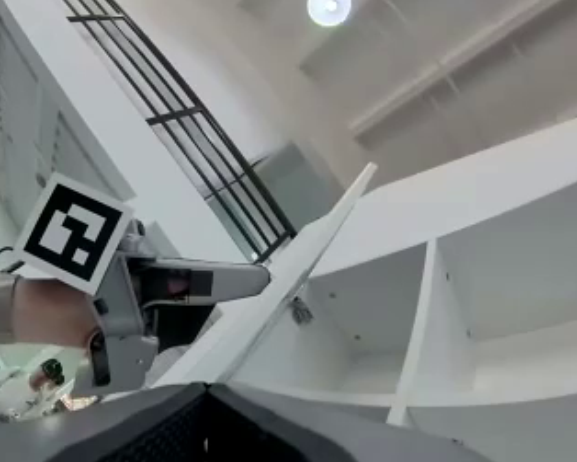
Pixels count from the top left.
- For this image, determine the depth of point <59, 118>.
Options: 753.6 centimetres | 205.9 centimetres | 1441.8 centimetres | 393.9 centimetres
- 205.9 centimetres
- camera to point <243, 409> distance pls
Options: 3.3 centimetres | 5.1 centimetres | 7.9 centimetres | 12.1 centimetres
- 7.9 centimetres
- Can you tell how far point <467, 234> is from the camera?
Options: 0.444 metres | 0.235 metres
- 0.444 metres
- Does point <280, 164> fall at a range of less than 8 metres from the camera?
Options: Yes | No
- Yes
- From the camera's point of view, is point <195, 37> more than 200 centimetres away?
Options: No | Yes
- Yes
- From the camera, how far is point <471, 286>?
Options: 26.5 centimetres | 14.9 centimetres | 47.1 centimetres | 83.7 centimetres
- 47.1 centimetres
